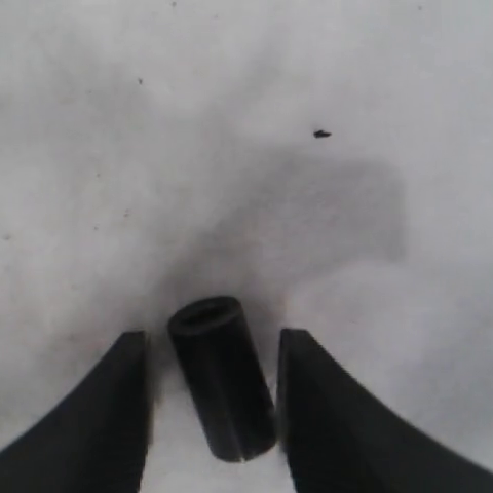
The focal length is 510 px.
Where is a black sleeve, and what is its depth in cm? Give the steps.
Pixel: (222, 379)
Opposite edges: (198, 301), (254, 458)
Apparent size = sqrt((254 - 198)**2 + (458 - 301)**2) = 167 px
Real size ~ 3.8 cm
Depth = focal length * real size / apparent size = 510 * 3.8 / 167 = 11.6 cm
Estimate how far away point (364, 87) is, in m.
0.13
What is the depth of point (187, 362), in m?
0.12
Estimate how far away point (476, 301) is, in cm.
15.2
